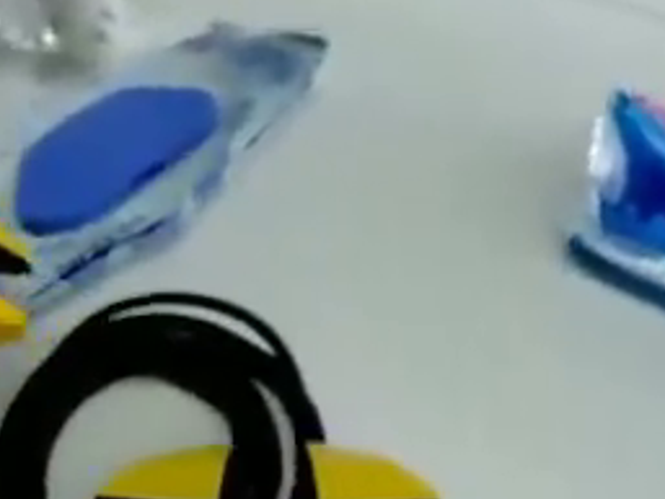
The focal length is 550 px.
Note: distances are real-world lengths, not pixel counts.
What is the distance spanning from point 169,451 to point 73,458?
0.032 meters

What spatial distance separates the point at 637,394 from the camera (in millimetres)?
157

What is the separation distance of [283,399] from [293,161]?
11.8cm

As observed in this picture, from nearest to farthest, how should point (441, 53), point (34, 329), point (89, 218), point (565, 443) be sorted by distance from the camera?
point (565, 443) → point (34, 329) → point (89, 218) → point (441, 53)

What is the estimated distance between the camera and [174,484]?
87mm

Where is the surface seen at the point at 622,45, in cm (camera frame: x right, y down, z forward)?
(19.2, -12.6, 30.3)

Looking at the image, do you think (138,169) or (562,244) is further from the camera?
(138,169)

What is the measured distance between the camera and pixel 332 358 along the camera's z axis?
17.7cm

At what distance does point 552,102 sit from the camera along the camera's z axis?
26.3 cm

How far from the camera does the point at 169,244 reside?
0.212 m

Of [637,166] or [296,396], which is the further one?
[637,166]

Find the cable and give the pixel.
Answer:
[156, 399]

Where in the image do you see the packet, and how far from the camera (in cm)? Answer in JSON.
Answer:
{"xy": [143, 138], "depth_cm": 24.3}

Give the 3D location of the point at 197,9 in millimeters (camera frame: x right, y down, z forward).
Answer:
(-96, -177, 367)

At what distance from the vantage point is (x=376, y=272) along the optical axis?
0.651 ft

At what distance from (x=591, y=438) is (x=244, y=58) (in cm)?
24.4

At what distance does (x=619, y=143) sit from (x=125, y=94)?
240mm

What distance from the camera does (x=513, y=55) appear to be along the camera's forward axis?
295 mm

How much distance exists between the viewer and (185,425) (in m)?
0.161
